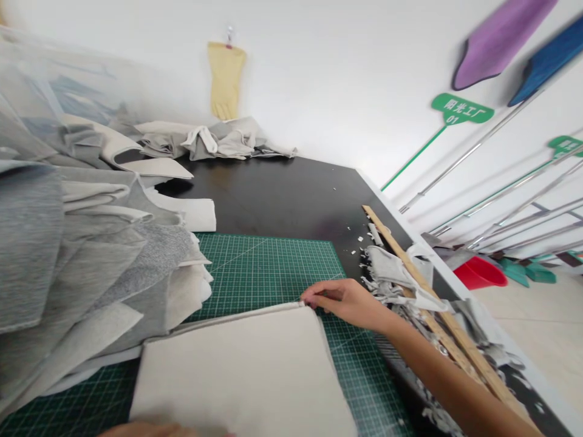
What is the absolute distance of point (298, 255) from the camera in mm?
401

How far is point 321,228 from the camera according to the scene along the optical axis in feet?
3.430

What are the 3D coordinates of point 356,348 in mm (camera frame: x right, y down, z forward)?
(96, 255, 280)

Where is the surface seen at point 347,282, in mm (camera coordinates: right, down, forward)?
(84, 125, 281)

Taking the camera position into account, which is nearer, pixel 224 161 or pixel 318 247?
pixel 318 247

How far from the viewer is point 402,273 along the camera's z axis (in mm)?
426

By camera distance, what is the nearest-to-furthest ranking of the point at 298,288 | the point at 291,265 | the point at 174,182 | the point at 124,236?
1. the point at 124,236
2. the point at 298,288
3. the point at 291,265
4. the point at 174,182

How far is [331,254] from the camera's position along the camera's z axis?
433 mm

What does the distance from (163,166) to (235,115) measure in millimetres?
505

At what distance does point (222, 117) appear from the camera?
802 millimetres

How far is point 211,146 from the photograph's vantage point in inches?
26.34

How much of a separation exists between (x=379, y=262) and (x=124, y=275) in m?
0.436

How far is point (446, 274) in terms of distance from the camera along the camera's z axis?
0.497 m

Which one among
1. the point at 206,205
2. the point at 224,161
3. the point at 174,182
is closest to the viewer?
the point at 206,205

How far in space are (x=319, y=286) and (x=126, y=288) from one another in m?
0.236

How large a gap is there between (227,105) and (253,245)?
0.818 m

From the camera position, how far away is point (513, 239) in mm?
1840

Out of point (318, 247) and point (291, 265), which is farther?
point (318, 247)

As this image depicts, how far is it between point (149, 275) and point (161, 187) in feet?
1.469

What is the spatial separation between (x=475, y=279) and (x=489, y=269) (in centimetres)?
15.0

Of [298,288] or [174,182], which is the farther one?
[174,182]

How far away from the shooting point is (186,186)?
1.799 feet

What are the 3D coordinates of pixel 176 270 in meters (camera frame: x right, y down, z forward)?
(-0.154, 0.093, 0.246)
